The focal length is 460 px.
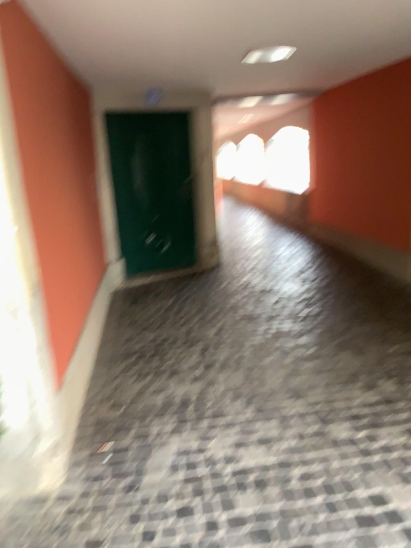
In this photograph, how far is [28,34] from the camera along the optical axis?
7.55 feet

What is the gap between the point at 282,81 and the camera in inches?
186

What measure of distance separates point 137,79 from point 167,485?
326cm

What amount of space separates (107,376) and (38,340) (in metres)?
1.20

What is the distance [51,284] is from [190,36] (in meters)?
1.82

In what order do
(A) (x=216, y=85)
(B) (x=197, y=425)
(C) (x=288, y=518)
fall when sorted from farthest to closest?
(A) (x=216, y=85) > (B) (x=197, y=425) > (C) (x=288, y=518)

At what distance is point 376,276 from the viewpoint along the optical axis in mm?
4883

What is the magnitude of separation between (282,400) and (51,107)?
2225mm

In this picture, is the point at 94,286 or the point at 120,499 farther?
the point at 94,286

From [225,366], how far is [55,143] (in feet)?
5.94

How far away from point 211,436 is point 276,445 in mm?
333

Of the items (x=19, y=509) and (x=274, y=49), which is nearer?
(x=19, y=509)

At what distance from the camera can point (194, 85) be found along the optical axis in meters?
4.48

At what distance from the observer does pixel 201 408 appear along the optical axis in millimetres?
2641

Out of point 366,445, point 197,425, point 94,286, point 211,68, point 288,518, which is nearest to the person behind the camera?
point 288,518

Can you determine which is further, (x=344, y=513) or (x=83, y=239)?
(x=83, y=239)

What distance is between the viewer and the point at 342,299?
4.25m

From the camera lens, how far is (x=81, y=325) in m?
3.21

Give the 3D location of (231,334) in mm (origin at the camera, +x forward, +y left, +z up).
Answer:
(3680, -200, -494)

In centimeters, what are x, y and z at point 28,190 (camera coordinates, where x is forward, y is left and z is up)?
(202, 79, 36)

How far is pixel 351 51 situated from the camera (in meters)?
3.63

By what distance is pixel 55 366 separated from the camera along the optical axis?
2.32m

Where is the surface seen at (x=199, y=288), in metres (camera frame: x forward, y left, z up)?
(4.88, 0.08, -0.18)
